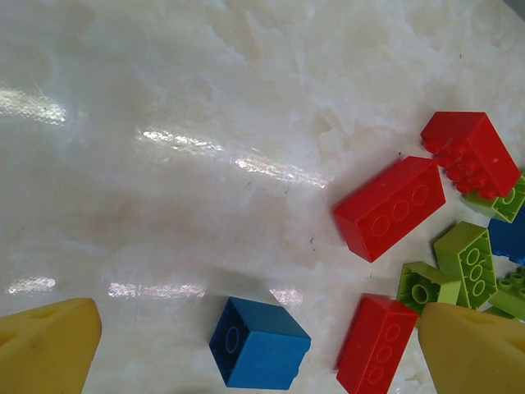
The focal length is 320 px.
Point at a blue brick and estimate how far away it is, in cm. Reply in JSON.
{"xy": [262, 340], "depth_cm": 15.6}
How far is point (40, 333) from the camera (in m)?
0.071
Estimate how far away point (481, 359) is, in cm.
7.0
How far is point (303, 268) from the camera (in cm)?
19.5
